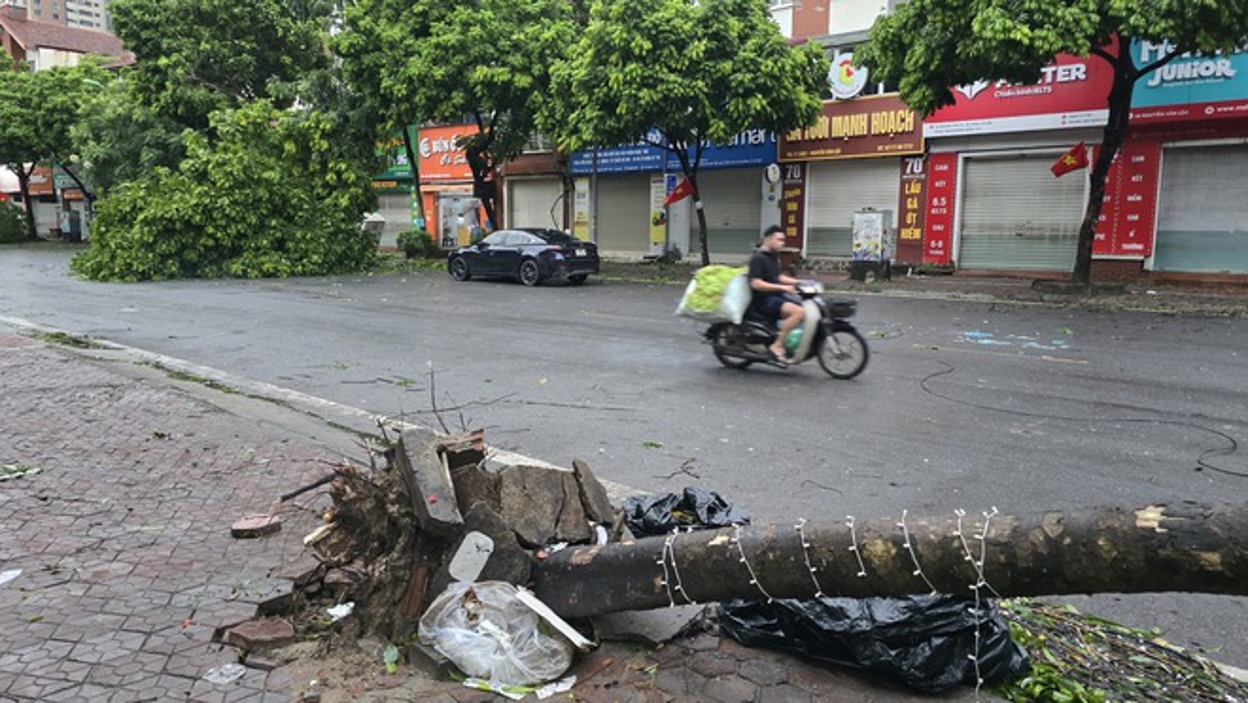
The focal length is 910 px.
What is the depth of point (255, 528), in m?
4.82
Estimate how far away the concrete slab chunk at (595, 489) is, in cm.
414.8
